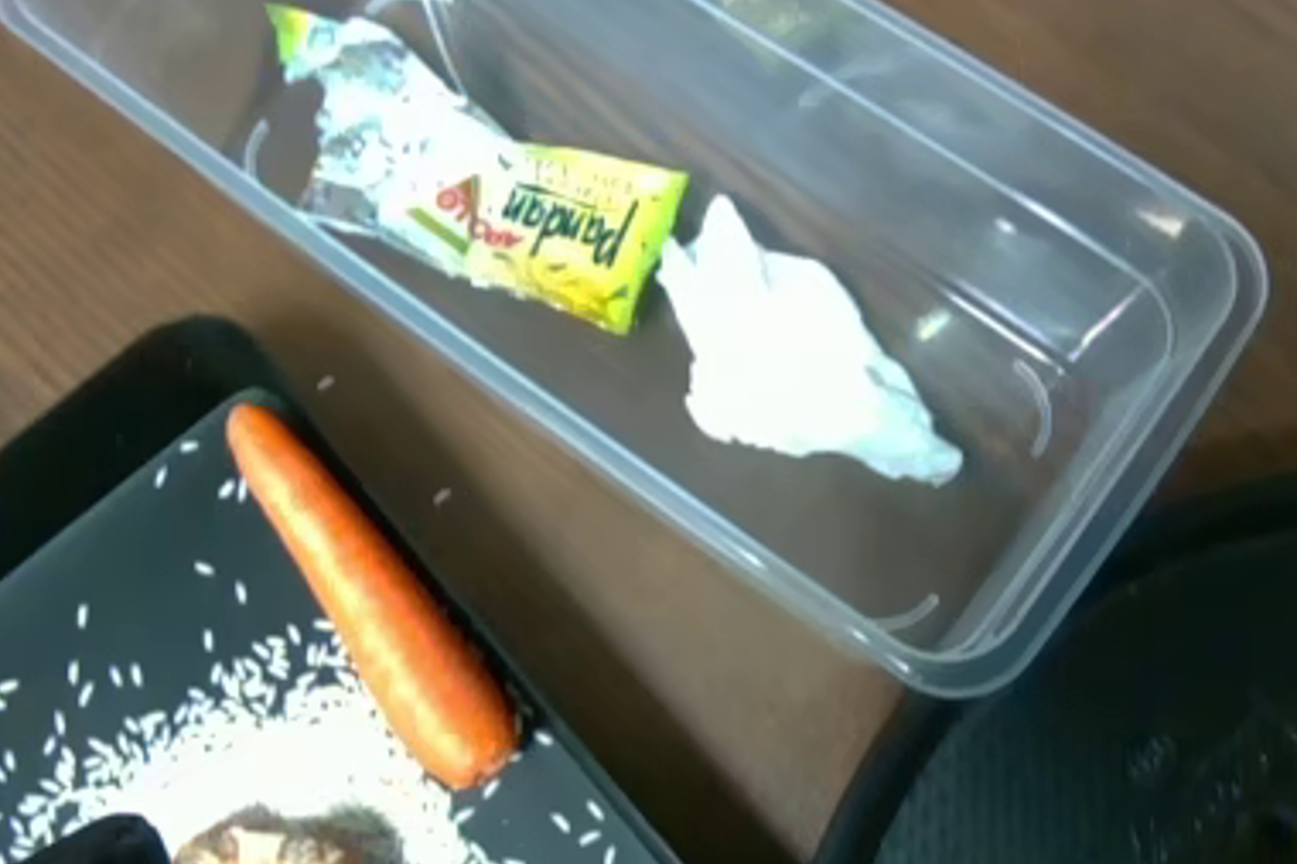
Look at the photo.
Input: Checking: how far is the orange carrot from my camera right now in meters?
Output: 0.304
Input: Checking: how far is the white tissue from my camera right now in meters?
Output: 0.312
Input: In this image, is the orange carrot narrower than 0.01 m? Return a boolean.
Output: False
